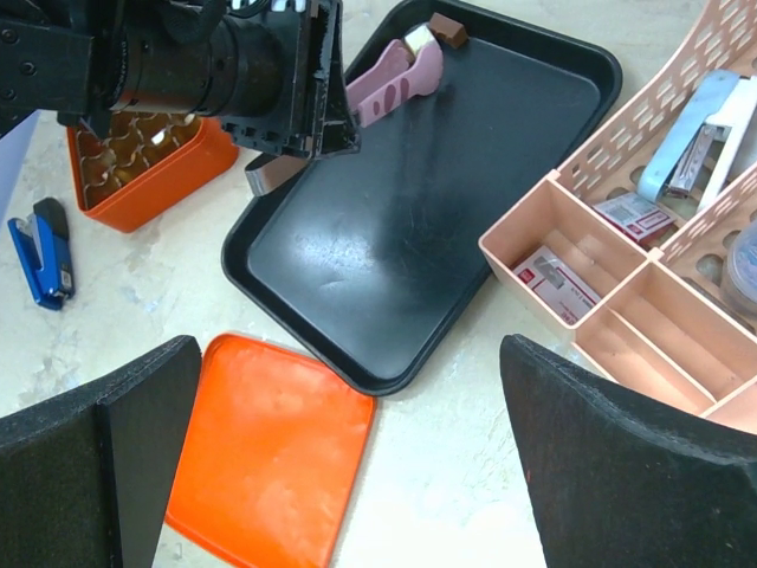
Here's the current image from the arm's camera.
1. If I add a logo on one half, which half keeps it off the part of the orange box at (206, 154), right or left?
right
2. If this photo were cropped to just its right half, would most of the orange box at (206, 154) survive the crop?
no
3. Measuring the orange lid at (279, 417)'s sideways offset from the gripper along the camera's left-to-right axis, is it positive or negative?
negative
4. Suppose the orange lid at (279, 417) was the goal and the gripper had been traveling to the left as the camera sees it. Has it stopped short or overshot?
stopped short
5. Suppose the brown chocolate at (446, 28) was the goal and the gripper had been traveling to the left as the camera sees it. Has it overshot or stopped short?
overshot
